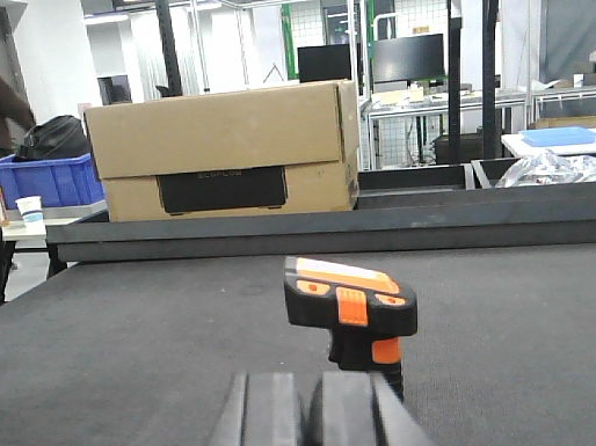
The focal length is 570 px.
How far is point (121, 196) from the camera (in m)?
1.115
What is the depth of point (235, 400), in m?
0.102
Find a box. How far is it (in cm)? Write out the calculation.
Pixel: (262, 151)
Edge pixels: (220, 94), (227, 215)
Apparent size = sqrt((227 - 220)^2 + (215 - 94)^2) = 121 px
Physical size ≈ 22.3 cm
Depth = focal length * physical size / apparent size = 570 * 22.3 / 121 = 105.0 cm
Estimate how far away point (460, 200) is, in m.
1.163
